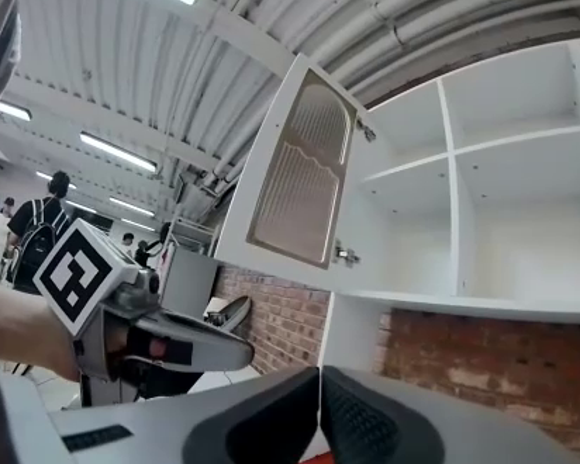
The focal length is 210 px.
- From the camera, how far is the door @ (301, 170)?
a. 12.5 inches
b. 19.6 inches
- b
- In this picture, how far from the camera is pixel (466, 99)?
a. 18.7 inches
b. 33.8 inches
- a
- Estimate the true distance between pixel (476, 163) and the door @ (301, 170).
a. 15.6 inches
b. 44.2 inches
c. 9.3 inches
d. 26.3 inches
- a
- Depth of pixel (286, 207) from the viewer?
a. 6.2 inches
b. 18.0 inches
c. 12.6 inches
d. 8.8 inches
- b
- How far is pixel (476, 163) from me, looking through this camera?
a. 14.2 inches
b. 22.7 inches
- a
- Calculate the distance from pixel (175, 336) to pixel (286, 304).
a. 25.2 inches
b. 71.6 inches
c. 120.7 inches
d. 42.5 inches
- d
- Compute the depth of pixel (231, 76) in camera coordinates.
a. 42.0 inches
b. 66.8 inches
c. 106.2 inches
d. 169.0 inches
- b
